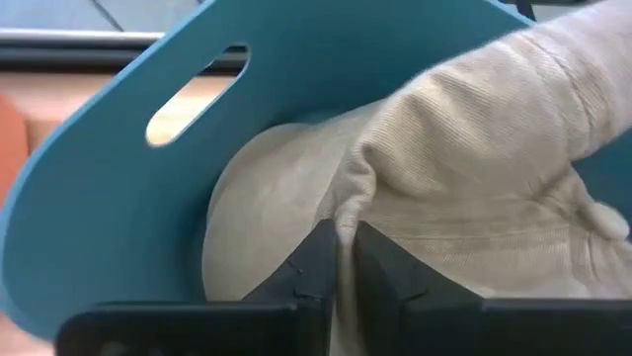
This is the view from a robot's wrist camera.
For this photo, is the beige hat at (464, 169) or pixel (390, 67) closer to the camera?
beige hat at (464, 169)
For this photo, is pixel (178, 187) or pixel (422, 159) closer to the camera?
pixel (422, 159)
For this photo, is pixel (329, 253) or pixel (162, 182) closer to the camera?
pixel (329, 253)
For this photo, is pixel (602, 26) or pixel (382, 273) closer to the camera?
pixel (382, 273)
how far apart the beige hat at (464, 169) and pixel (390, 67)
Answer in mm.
89
